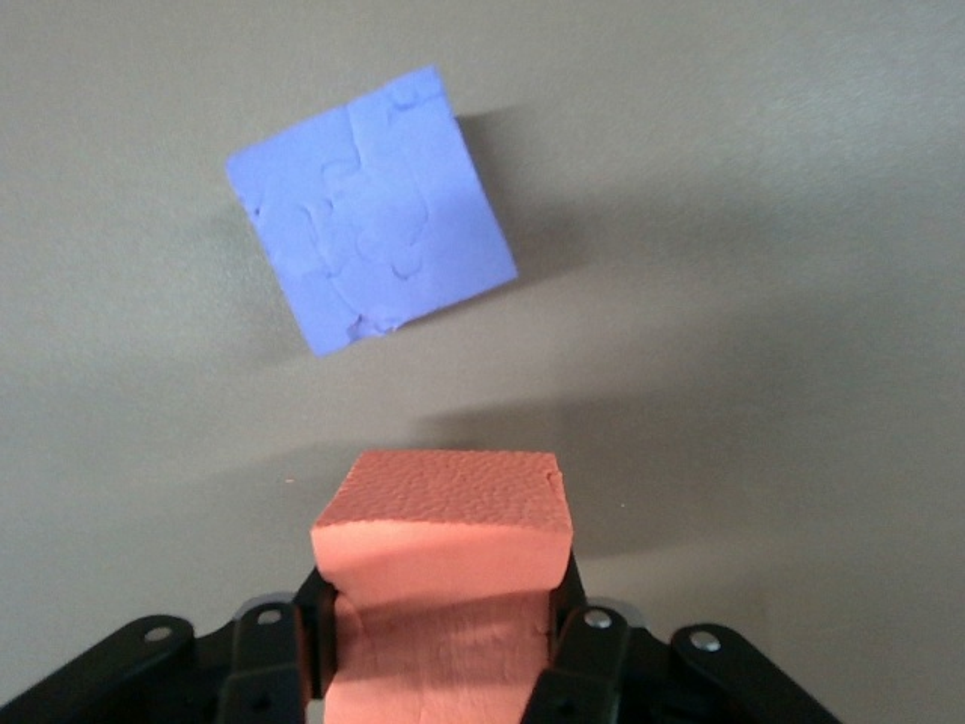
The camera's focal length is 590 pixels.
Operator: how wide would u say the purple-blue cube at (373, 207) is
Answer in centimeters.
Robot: 5.9 centimeters.
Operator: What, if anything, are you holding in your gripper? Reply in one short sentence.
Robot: I am holding an orange-pink block between my gripper's jaws.
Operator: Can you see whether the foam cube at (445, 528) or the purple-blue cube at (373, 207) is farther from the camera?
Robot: The purple-blue cube.
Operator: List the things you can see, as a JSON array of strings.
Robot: ["blue block", "orange-pink block", "black gripper jaws", "grey surface"]
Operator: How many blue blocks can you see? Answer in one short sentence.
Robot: There is one blue block.
